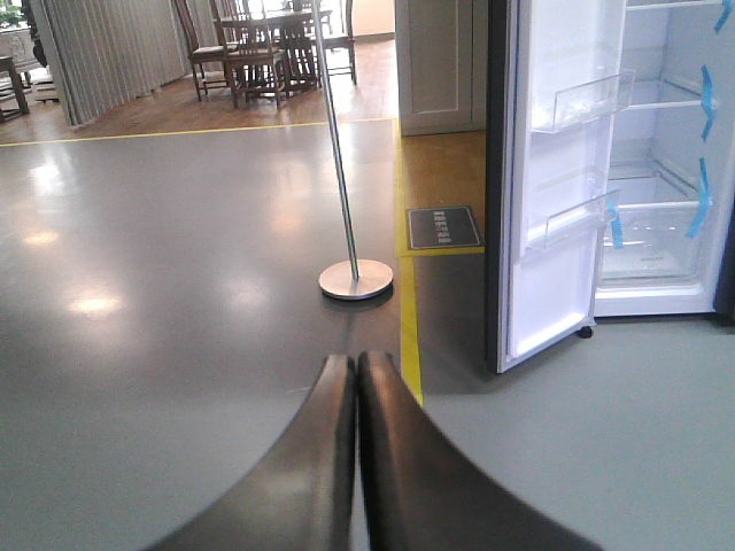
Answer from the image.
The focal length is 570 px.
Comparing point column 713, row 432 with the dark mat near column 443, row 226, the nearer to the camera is point column 713, row 432.
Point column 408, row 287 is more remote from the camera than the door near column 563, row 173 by 0.70m.
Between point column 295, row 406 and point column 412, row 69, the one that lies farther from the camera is point column 412, row 69.
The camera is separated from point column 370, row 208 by 2.78m.
